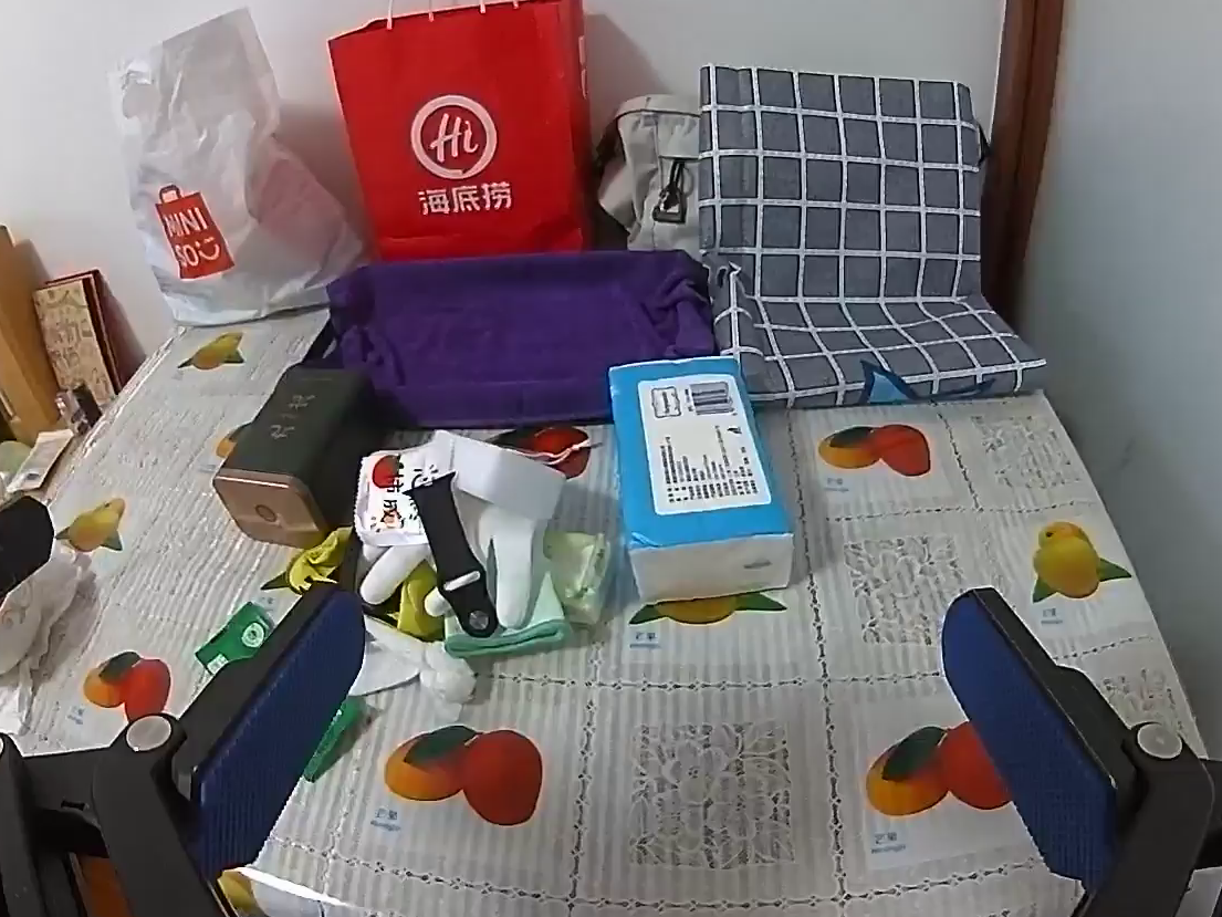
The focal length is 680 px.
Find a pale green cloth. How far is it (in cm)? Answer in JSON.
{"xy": [577, 570], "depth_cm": 37.0}
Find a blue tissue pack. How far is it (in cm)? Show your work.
Position in the image: (702, 477)
Opposite edges: (618, 487), (773, 469)
Span in the image = √((773 - 618)² + (487 - 469)²) = 156 px
True span ≈ 8.9 cm
Depth = focal length × true span / span in the image = 680 × 8.9 / 156 = 38.8 cm
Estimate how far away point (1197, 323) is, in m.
0.439
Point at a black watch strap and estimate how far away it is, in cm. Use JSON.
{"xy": [458, 539], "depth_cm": 35.1}
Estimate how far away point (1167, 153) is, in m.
0.447
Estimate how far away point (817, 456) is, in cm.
46.8
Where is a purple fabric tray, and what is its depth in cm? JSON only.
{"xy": [520, 330], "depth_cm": 60.2}
